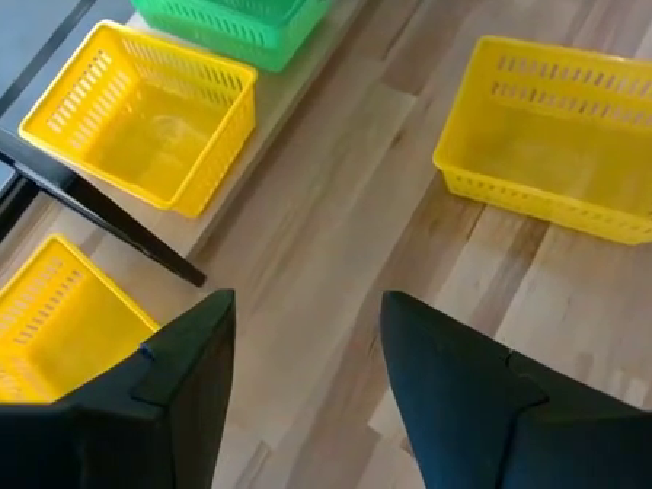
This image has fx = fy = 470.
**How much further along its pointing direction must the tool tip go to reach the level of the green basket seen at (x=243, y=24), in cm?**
27.3

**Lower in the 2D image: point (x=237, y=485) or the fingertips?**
point (x=237, y=485)

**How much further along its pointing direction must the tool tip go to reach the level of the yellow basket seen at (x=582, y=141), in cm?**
25.8

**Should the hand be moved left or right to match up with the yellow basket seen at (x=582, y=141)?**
right

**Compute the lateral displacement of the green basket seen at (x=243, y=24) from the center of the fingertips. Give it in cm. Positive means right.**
-3.3

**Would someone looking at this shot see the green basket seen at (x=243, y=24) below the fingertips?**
no

